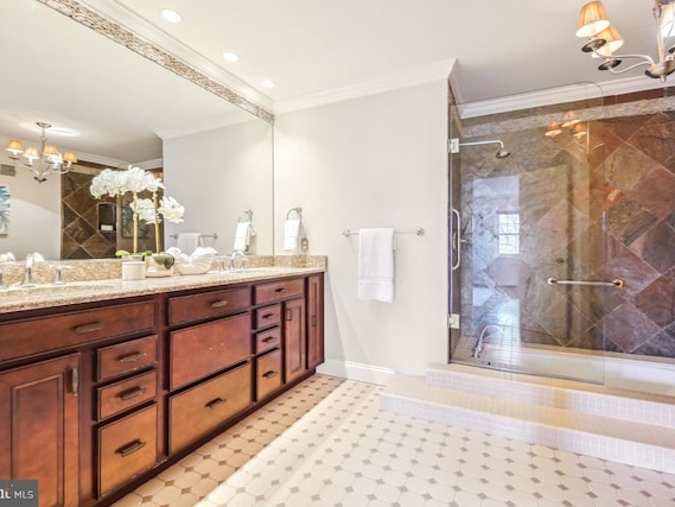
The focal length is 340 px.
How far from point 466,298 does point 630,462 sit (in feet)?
5.04

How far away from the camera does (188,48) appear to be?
85.6 inches

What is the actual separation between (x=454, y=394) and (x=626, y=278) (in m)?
1.86

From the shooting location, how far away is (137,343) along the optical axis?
1.40 meters

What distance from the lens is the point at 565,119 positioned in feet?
9.29

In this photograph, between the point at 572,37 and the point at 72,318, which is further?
the point at 572,37

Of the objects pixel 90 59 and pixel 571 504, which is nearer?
pixel 571 504

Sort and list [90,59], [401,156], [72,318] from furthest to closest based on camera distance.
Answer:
[401,156], [90,59], [72,318]

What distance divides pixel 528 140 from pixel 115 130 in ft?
10.1

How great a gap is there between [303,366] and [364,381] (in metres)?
0.51

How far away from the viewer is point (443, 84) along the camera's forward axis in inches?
96.4

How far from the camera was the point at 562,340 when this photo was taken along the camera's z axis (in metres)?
2.80

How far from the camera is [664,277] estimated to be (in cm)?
270

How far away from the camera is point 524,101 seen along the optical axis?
2988 millimetres

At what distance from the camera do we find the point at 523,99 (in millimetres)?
2980

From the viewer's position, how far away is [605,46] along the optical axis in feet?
5.43

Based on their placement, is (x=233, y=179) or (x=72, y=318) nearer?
(x=72, y=318)

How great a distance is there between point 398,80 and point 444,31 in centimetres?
53

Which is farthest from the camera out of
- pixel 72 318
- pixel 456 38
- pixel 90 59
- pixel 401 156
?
pixel 401 156

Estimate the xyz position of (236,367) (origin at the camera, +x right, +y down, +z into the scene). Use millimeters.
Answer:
(-577, 652, 1936)

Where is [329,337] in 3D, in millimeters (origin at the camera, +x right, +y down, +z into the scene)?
(-70, 708, 2847)

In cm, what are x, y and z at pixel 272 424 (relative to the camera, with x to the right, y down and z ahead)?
(-39, 102, 202)

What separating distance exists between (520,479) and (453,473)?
0.29 metres
